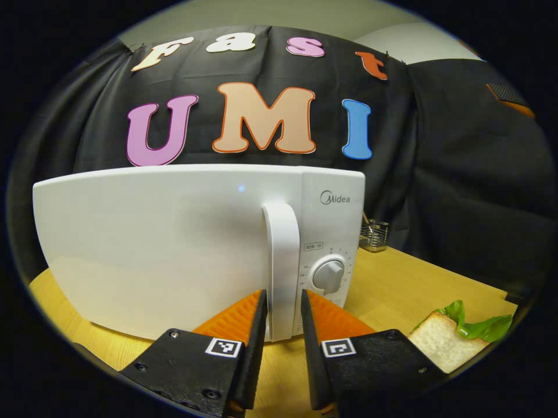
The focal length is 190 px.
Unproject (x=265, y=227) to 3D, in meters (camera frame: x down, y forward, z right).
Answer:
(0.017, 0.148, -0.011)

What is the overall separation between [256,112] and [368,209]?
59.6 centimetres

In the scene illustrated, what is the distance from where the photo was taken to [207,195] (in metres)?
0.130

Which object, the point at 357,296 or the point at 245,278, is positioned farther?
the point at 357,296

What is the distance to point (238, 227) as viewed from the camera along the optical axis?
0.464 feet

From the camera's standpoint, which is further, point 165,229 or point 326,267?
point 326,267

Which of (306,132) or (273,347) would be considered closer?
(273,347)

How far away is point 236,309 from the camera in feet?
0.359

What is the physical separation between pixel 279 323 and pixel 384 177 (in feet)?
2.398

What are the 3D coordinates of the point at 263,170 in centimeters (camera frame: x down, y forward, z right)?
(-3.4, 14.1, -1.2)

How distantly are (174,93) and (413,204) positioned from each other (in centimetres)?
120.5

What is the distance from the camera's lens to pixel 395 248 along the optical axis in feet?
2.702

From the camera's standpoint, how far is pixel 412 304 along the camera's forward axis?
0.239 metres

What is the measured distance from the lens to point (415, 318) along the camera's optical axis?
19.7 centimetres

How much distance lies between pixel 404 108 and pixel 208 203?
1.001 metres

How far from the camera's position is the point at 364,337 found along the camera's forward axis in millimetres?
65

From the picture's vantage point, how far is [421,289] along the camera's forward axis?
28.1cm

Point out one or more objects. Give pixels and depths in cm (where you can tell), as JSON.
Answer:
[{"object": "round dial", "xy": [328, 274], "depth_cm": 16.1}, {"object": "white microwave", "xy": [173, 243], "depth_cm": 12.9}, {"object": "sandwich", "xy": [449, 339]}, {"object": "vertical door handle", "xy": [281, 243], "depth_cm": 12.6}]
